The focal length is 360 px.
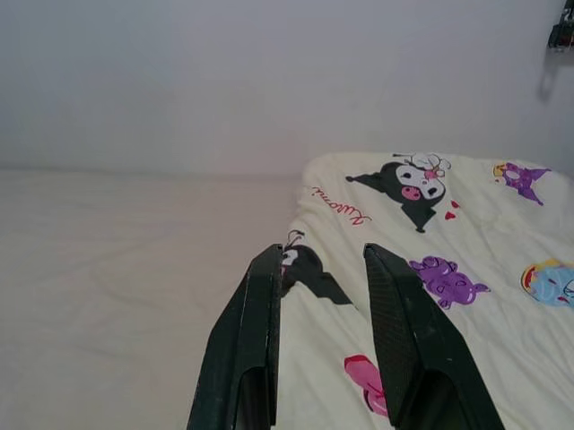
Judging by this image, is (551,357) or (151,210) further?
(151,210)

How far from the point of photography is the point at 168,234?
0.815 meters

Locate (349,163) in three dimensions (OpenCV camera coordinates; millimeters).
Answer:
(148, -110, 855)

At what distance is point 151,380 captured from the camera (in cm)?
48.8

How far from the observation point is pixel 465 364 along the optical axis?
6.7cm

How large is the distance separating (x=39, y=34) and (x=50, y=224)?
0.486 m

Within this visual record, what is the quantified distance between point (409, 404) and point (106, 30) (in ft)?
3.437

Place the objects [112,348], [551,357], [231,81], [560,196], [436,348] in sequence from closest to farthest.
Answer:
[436,348]
[551,357]
[112,348]
[560,196]
[231,81]

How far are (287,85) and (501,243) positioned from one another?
573 millimetres

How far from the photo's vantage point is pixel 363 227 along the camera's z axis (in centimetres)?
68.2

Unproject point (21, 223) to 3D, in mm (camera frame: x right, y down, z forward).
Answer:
(-654, 33, 882)

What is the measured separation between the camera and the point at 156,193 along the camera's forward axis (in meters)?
0.967

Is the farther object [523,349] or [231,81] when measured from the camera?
[231,81]

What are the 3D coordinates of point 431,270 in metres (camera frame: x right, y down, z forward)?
(0.228, 0.096, 0.566)

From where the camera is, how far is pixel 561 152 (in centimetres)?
83.1

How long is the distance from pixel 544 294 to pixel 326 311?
1.074ft

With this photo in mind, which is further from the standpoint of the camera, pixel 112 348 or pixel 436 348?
pixel 112 348

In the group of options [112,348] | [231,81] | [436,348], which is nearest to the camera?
[436,348]

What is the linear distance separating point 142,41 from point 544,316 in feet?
3.207

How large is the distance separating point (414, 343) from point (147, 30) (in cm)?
98.5

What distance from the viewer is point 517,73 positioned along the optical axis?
795 mm

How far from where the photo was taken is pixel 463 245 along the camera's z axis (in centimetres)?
62.7

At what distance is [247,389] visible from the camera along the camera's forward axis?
0.220 ft
